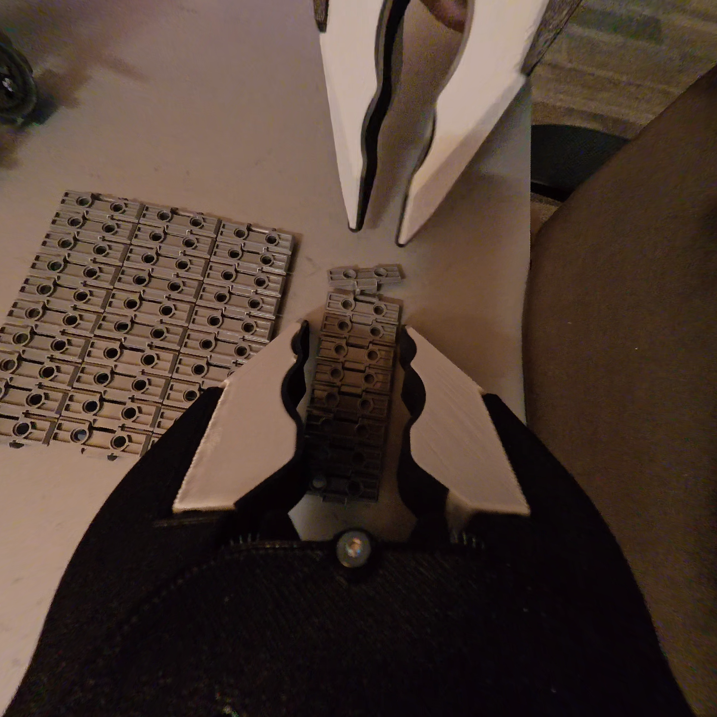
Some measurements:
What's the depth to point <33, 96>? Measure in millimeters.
157 mm
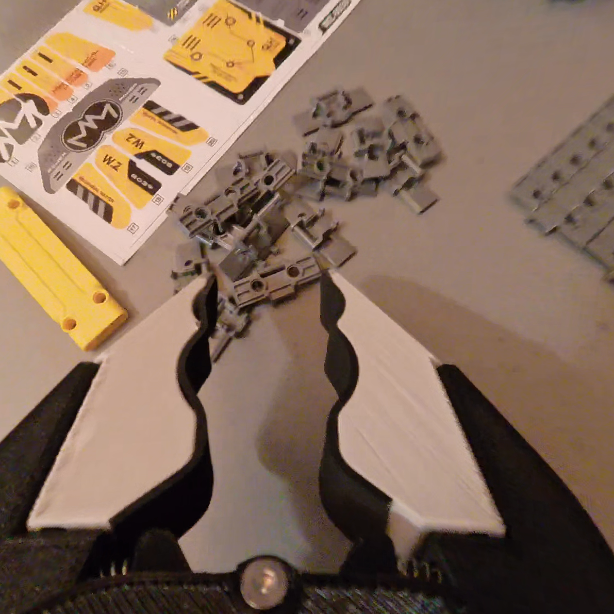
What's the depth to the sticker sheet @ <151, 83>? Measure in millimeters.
211 mm
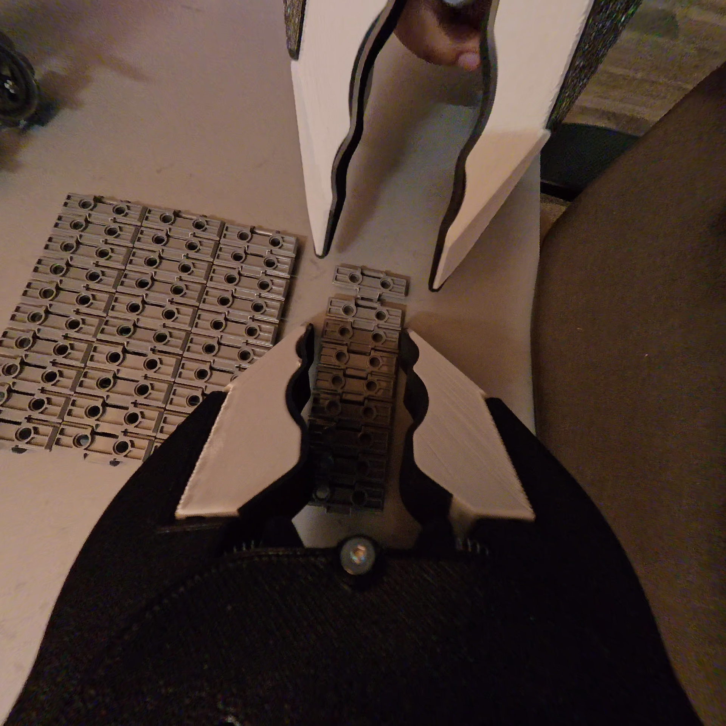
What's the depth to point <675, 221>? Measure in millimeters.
141 mm
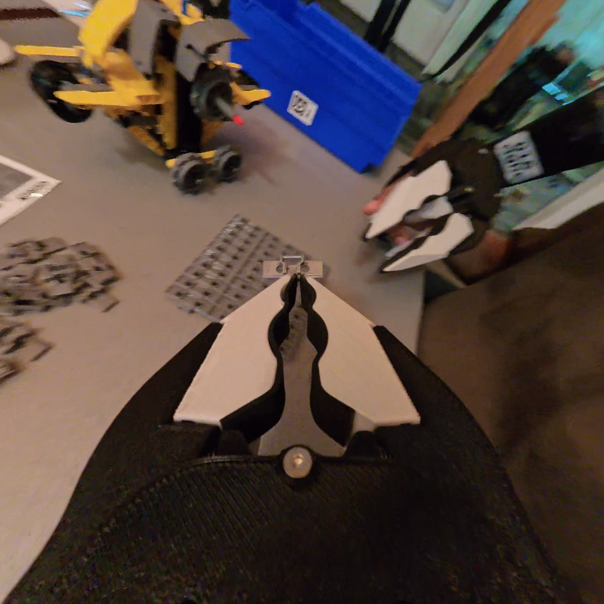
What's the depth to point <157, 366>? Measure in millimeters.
177 mm
